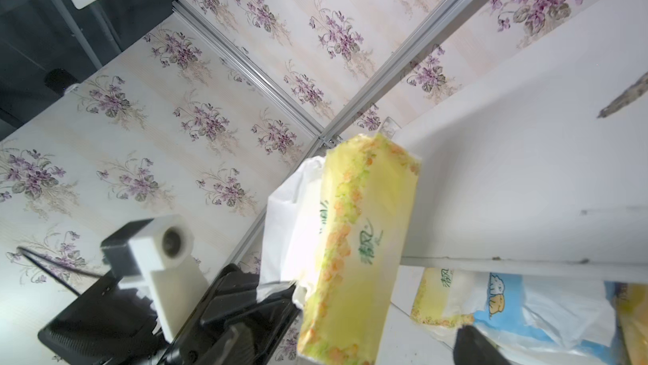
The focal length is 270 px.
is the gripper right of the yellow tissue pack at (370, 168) no
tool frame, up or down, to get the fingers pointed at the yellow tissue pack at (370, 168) up
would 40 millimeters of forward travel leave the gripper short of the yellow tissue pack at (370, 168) yes
